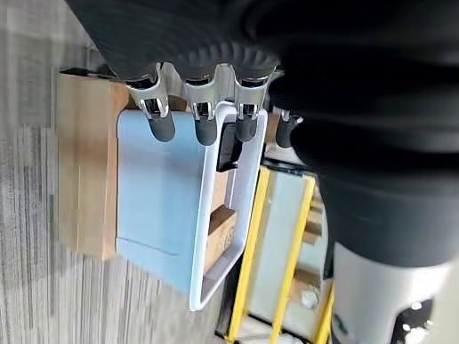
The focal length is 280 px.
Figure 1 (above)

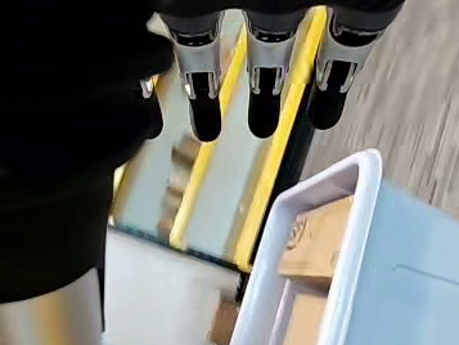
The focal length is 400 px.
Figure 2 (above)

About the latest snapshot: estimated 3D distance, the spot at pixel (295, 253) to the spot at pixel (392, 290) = 10.1 inches
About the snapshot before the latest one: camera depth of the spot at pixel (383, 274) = 2.5 inches
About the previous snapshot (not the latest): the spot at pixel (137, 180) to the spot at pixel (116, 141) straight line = 4.0 inches
